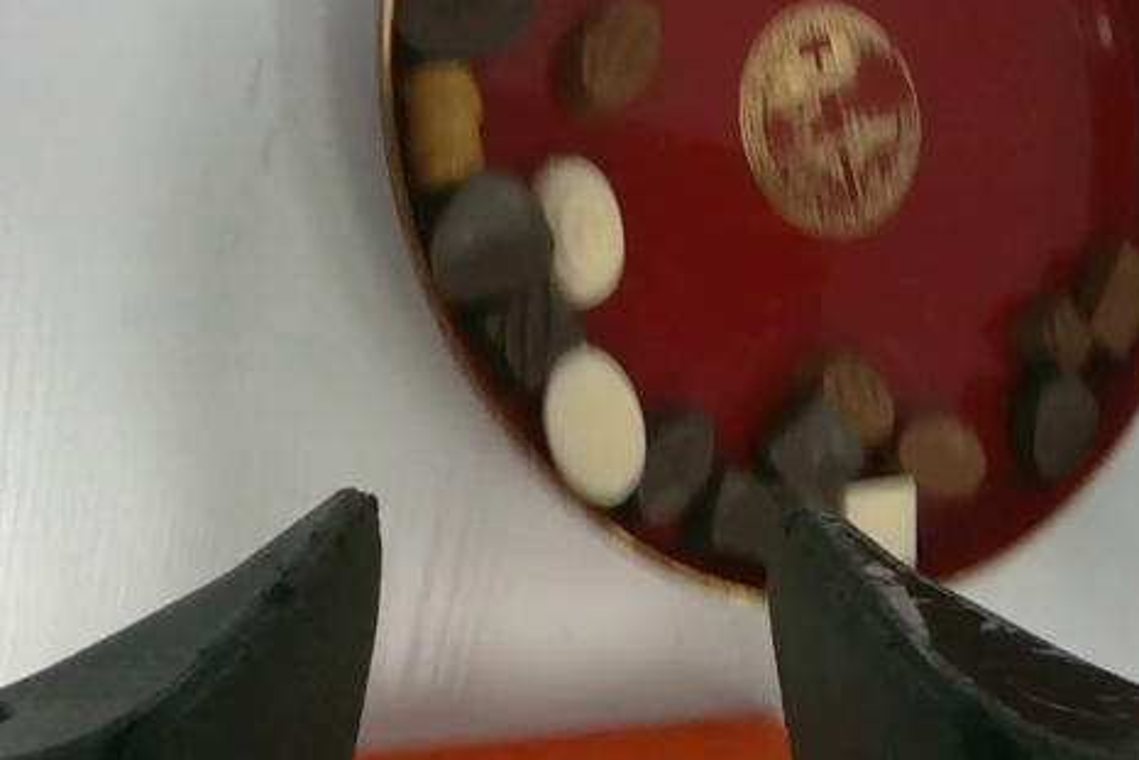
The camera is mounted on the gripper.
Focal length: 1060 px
(1) Depth of the chocolate at (595, 426) from the viewer? A rough figure will do. Tell me briefly.
Solution: About 0.28 meters from the camera.
(2) Quick check: the chocolate at (595, 426) wider than 0.07 meters? (yes/no)
Solution: No
(3) how long the chocolate at (595, 426) in real life
A rough figure will do. Tell me briefly.
Solution: 0.04 meters or so.
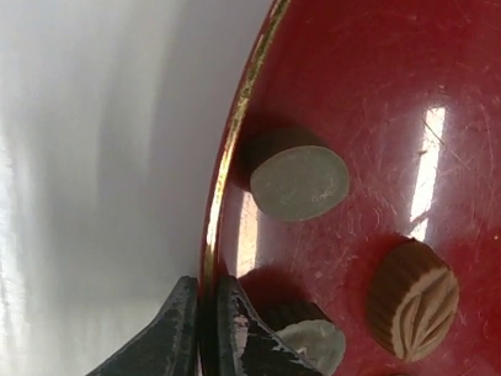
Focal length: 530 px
(4) Depth of the chocolate at (415, 281) from the viewer? A rough figure will do. Tell me briefly.
Solution: About 0.14 meters from the camera.
